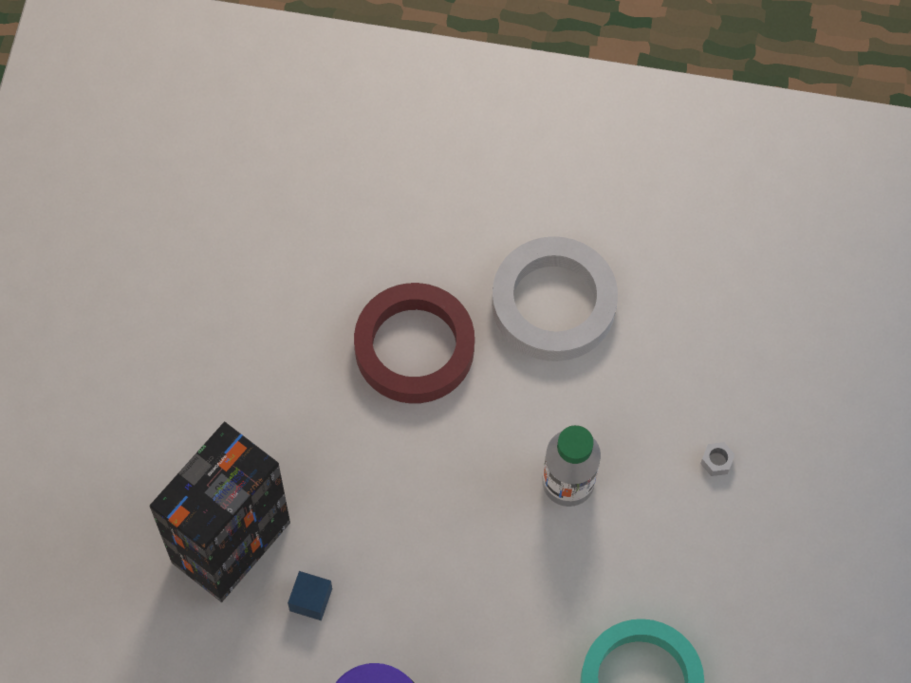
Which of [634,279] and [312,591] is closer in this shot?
[312,591]

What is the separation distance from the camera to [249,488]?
1.663 m

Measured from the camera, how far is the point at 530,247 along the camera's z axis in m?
1.899

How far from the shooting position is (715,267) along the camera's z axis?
1920 millimetres

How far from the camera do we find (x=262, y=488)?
167.9 centimetres

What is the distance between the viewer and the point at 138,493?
71.93 inches

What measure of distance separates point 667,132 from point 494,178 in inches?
6.80

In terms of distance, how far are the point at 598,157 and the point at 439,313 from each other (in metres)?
0.224

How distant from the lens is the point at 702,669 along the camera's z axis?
68.76 inches

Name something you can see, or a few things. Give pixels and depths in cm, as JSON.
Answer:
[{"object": "box", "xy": [222, 511], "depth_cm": 165.5}]

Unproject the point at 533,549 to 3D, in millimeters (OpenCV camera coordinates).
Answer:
(68, 182, 1811)

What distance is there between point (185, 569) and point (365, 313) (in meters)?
0.283

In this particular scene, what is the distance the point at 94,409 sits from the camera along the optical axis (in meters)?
1.858

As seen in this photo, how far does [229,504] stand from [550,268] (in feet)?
1.387

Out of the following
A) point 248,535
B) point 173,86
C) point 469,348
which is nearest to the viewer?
point 248,535

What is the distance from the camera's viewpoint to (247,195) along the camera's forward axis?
1943 millimetres

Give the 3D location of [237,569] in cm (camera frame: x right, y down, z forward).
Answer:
(-18.5, 19.4, 176.6)

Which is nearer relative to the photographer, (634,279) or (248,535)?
(248,535)
